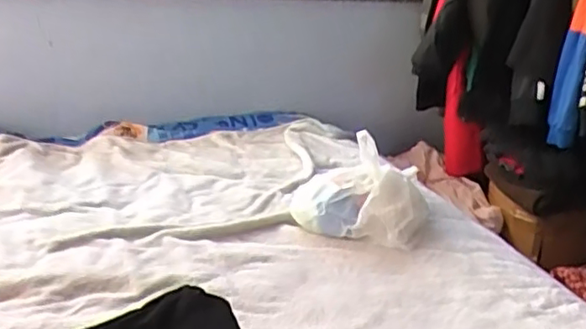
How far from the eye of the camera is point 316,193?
106.9cm

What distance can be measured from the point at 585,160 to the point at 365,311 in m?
0.654

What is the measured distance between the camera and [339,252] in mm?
1027

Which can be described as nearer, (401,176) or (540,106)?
(401,176)

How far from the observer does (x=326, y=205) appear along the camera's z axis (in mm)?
1045

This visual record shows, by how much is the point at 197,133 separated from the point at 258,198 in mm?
419

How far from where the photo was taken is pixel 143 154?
142.2 cm

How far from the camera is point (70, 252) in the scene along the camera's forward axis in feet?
3.264

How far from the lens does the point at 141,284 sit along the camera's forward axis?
910mm

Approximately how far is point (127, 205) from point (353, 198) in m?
0.439

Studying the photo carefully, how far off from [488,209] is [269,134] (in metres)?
0.540

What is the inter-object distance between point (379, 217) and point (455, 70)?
1.881 ft

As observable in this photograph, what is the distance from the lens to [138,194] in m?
1.224

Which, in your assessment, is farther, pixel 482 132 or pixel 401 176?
pixel 482 132

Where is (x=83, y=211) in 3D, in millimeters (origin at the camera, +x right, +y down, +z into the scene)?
(-375, 83, 1110)

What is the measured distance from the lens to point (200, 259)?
1.002m

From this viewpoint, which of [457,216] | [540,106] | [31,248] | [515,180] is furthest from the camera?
[515,180]

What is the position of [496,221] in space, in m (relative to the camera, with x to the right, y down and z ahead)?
(0.469, 0.133, 1.430)

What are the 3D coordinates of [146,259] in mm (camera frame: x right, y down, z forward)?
(-235, 153, 995)

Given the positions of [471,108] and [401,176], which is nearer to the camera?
[401,176]

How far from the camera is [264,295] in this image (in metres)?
0.915

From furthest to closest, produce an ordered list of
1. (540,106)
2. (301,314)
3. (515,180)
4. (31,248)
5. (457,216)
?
(515,180)
(540,106)
(457,216)
(31,248)
(301,314)

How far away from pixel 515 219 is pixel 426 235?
0.445m
